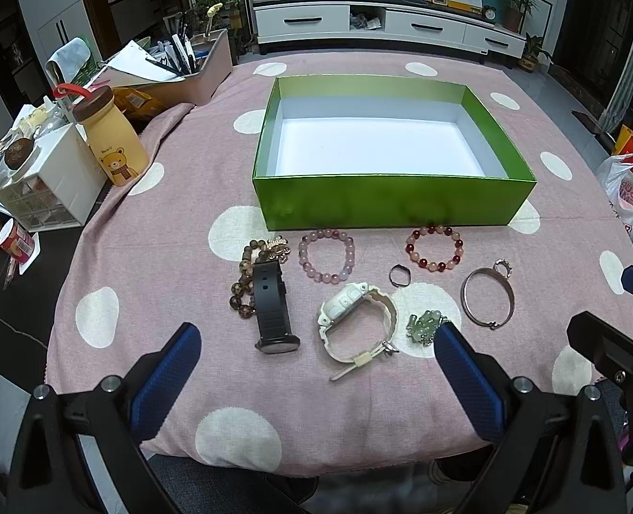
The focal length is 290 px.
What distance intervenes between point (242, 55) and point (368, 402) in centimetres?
209.8

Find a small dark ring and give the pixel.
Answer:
[399, 274]

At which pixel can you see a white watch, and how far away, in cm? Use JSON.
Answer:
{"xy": [358, 320], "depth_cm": 23.5}

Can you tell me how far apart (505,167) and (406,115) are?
173 millimetres

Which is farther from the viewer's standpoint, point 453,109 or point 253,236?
point 453,109

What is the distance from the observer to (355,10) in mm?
1340

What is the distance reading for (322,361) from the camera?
0.720 ft

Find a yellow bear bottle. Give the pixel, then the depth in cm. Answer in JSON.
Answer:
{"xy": [114, 143], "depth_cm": 28.4}

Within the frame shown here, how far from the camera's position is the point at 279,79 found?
1.057ft

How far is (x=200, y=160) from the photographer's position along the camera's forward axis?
13.71 inches

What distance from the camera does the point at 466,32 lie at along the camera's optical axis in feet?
4.353

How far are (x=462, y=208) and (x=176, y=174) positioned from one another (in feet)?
1.140

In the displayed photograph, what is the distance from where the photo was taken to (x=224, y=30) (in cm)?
41.8

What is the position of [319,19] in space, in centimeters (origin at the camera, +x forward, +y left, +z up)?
(133.6, -2.1, 147.9)

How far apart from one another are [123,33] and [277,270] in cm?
329.8

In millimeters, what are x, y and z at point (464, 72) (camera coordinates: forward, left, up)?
(493, -344, 420)

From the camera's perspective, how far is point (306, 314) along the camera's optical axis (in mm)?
240

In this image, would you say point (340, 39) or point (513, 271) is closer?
point (513, 271)

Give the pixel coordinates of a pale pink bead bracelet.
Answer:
(327, 256)

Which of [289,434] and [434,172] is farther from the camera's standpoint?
[434,172]

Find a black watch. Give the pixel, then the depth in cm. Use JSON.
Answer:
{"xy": [273, 308], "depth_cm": 19.5}

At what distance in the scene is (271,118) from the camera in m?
0.295

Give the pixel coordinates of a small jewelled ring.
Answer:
(503, 267)
